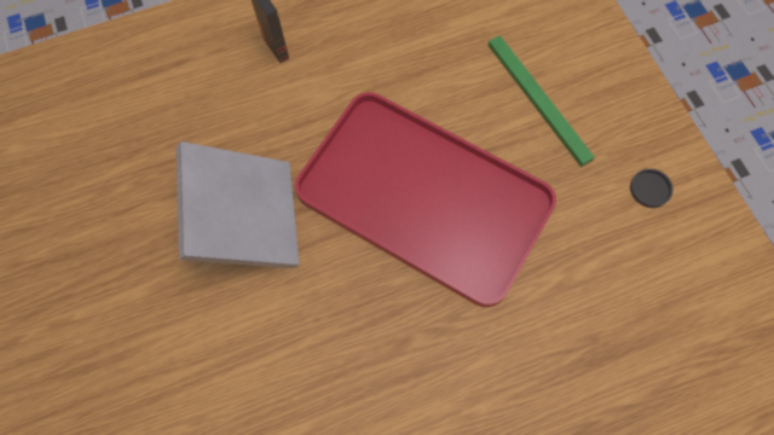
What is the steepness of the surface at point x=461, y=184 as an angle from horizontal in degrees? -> 0
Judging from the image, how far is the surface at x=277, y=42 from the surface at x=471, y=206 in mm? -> 347
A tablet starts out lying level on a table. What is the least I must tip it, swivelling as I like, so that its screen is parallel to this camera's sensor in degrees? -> 21
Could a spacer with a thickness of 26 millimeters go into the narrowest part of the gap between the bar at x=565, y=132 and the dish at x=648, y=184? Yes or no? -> Yes
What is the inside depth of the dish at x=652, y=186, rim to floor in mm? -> 7
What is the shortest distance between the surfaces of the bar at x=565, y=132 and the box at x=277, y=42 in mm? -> 288
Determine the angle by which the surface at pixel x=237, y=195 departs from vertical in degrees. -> 52
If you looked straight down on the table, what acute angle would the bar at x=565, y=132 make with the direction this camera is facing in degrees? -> 29
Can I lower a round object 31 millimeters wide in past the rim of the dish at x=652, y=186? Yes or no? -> Yes
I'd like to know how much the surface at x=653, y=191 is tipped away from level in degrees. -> 0
